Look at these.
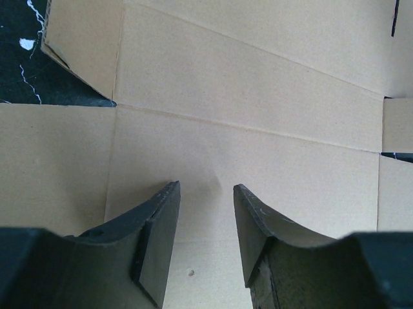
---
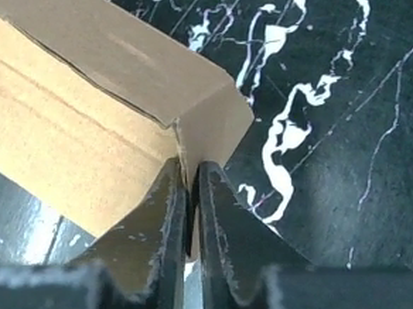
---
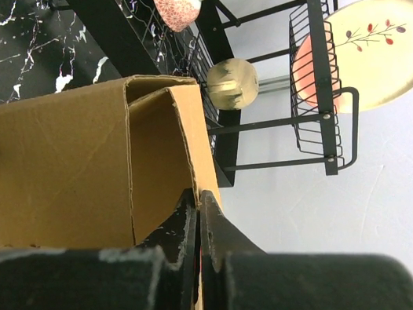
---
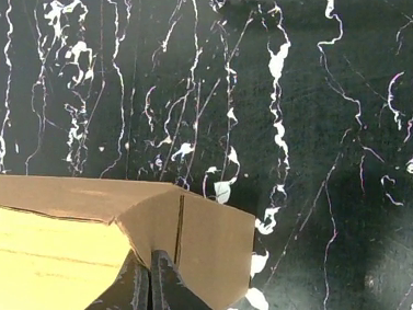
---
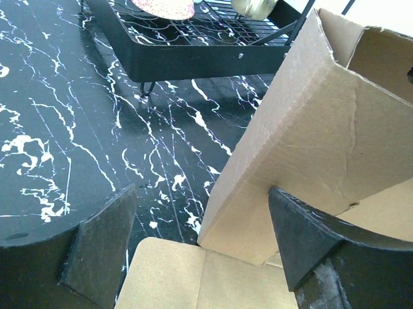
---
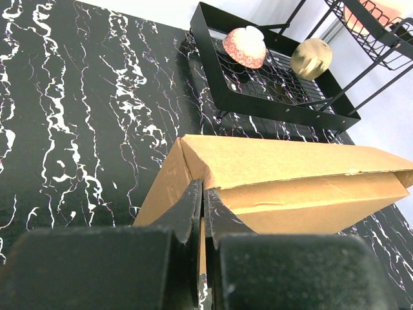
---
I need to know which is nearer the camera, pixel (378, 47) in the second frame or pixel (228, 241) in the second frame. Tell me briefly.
Pixel (228, 241) in the second frame, it seems.
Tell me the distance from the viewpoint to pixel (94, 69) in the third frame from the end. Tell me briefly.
That's 406 millimetres.
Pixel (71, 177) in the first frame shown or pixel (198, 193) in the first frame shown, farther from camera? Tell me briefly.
That would be pixel (198, 193) in the first frame shown.
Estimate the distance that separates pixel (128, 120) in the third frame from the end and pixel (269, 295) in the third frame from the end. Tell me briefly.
They're about 192 millimetres apart.
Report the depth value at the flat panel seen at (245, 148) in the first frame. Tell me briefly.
The depth is 175 millimetres.
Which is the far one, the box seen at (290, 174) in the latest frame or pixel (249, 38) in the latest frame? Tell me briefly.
Pixel (249, 38) in the latest frame is farther.
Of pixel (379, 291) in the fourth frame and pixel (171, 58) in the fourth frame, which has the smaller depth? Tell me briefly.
Pixel (379, 291) in the fourth frame is closer to the camera.
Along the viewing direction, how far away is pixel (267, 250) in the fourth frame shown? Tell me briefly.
Looks like 330 millimetres.
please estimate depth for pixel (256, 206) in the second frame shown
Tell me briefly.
Maybe 346 millimetres.
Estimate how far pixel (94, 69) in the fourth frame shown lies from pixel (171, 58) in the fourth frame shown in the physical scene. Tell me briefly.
About 78 millimetres.
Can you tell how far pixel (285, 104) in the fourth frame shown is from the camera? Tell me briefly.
Pixel (285, 104) in the fourth frame shown sits about 344 millimetres away.
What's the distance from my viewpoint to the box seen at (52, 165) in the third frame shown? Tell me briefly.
116 millimetres, roughly.
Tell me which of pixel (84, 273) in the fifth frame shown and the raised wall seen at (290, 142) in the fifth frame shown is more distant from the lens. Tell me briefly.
The raised wall seen at (290, 142) in the fifth frame shown is further away.
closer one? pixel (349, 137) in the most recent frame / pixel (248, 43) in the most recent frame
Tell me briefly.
Pixel (248, 43) in the most recent frame is nearer.
